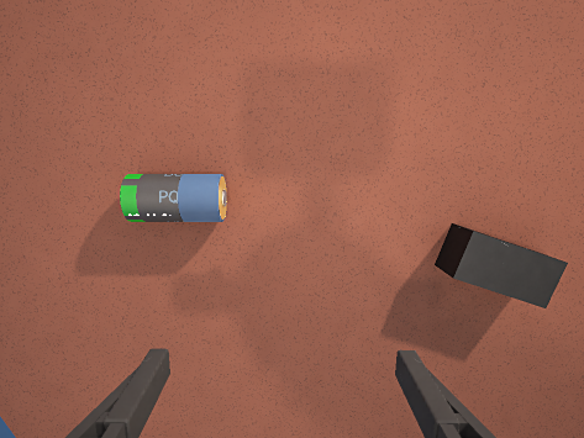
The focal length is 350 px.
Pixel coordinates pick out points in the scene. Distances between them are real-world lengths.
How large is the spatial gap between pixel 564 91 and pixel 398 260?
0.421 feet

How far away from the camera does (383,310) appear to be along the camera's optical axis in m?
0.215

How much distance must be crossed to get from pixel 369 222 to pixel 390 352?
0.083 meters

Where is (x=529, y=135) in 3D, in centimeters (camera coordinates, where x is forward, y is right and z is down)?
(19.9, 13.2, -4.7)

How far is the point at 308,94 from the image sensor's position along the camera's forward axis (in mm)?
195

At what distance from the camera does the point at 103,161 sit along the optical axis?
200 mm

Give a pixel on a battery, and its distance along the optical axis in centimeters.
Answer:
[173,198], 17.8 centimeters

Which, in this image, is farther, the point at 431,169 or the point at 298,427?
the point at 298,427

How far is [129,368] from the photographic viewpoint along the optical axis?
0.220 m

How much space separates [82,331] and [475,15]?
0.289 metres

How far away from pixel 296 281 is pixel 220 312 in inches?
2.00

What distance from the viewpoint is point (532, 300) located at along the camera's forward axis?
0.188 meters

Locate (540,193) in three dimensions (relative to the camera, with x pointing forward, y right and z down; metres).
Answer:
(0.204, 0.142, -0.015)

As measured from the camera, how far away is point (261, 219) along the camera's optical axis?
0.206m

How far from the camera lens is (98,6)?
188 mm

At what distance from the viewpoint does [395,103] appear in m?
0.196

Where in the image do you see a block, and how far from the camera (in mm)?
[499, 265], 185 mm
